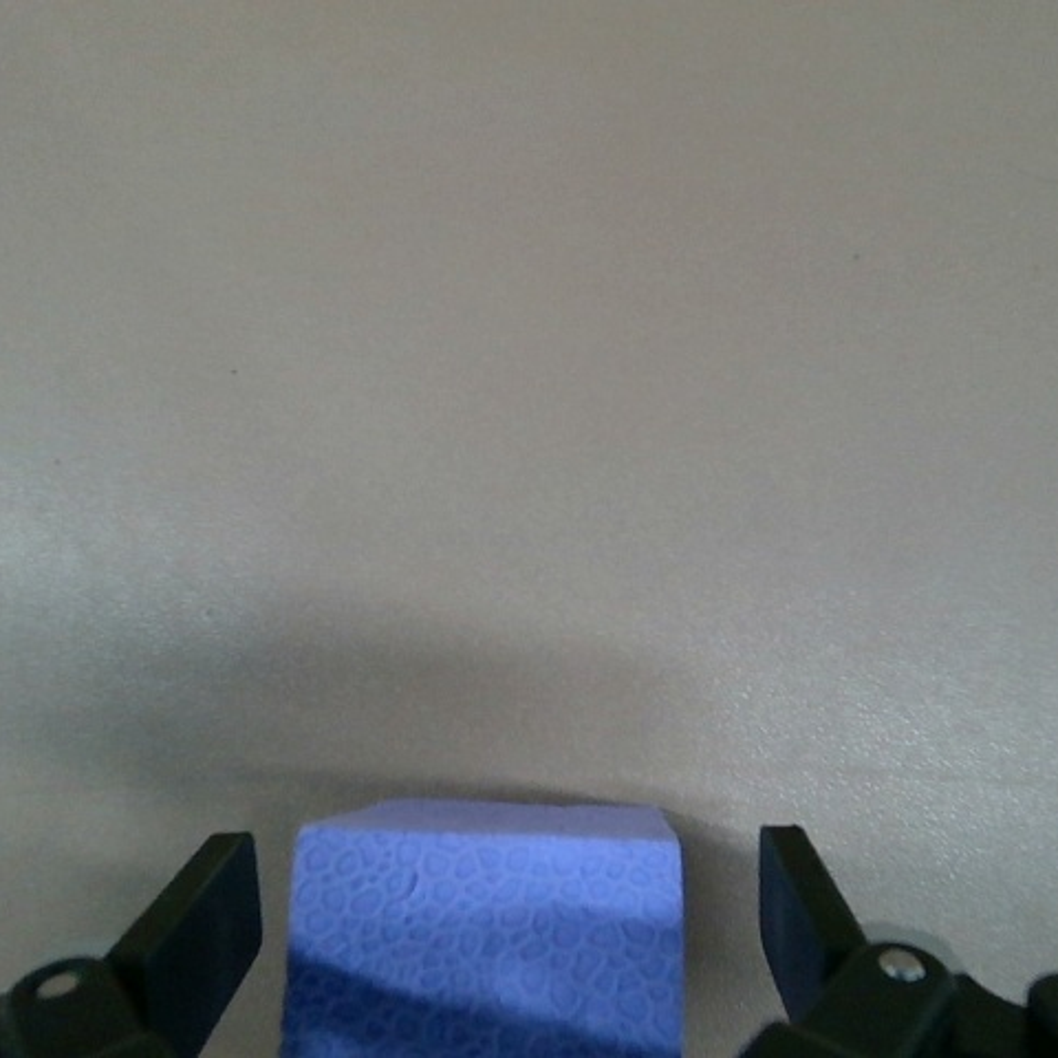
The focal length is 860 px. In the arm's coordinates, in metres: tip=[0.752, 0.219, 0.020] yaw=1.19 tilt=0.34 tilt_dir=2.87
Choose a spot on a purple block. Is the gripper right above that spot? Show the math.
Purple block: at (486, 926)
Going straight down, the gripper lands at: (511, 842)
Gap right in the picture ≈ 0.000 m
Gap up in the picture ≈ -0.008 m
Picture right, in the arm's axes = (cos(yaw), sin(yaw)) = (cos(1.19), sin(1.19)) = (0.372, 0.928)
Picture up, in the arm's axes = (-sin(yaw), cos(yaw)) = (-0.928, 0.372)
Move = gap right × picture right + gap up × picture up = 0.000 × (0.372, 0.928) + (-0.008) × (-0.928, 0.372) = (0.007, -0.003) m
Goal = tip + move = (0.752, 0.219) + (0.007, -0.003) = (0.759, 0.216) m
Length of the move = √(0.007² + (-0.003)²) = 0.008 m
Lined up (within 0.02 m)? 0.008 < 0.02, so yes
